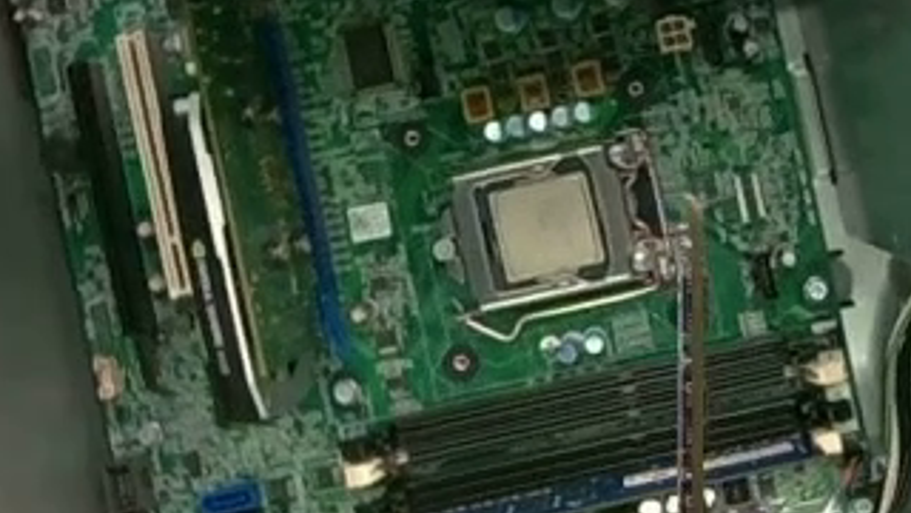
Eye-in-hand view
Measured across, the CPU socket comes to 0.046 metres.
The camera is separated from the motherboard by 0.369 metres.
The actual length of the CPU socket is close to 0.065 metres.
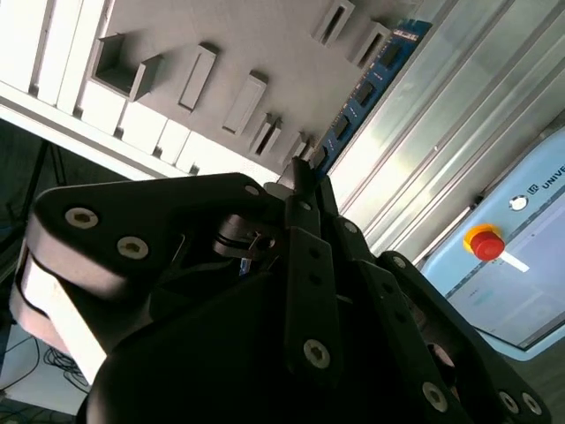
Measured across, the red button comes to 0.029 metres.
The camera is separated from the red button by 0.342 metres.
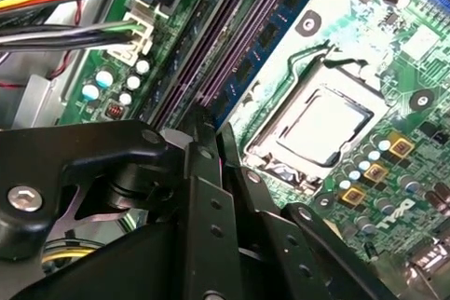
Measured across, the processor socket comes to 0.065 metres.
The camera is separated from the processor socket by 0.181 metres.
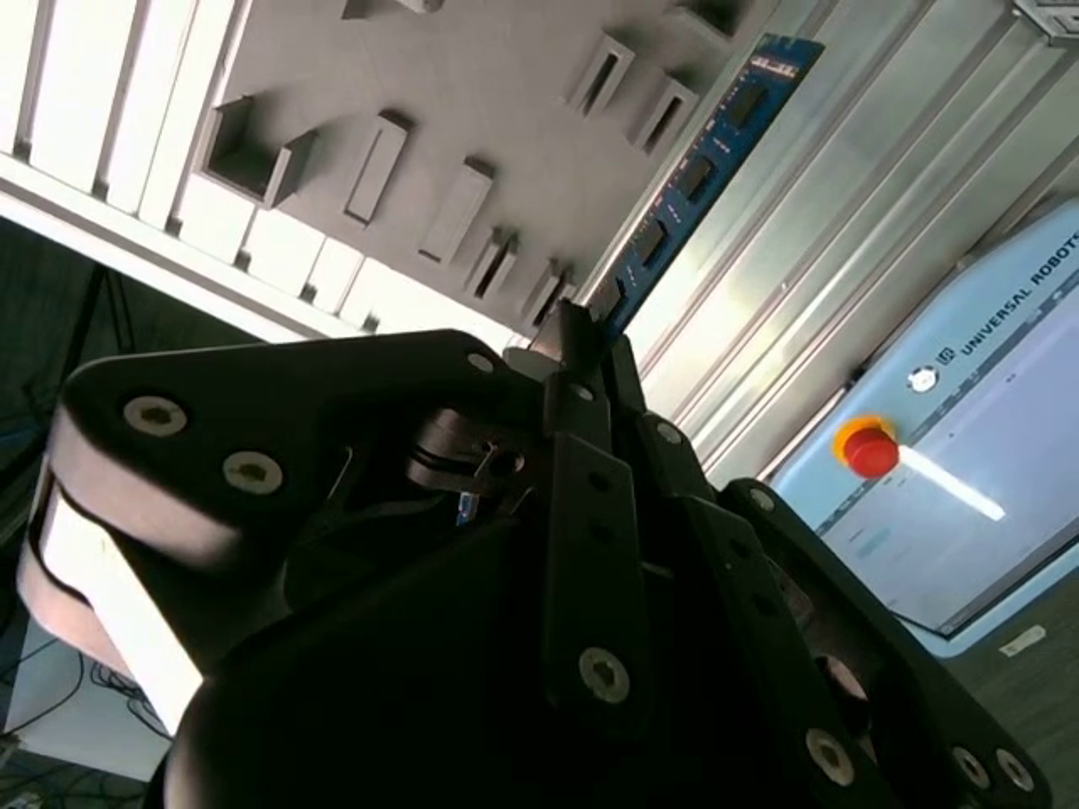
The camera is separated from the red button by 0.384 metres.
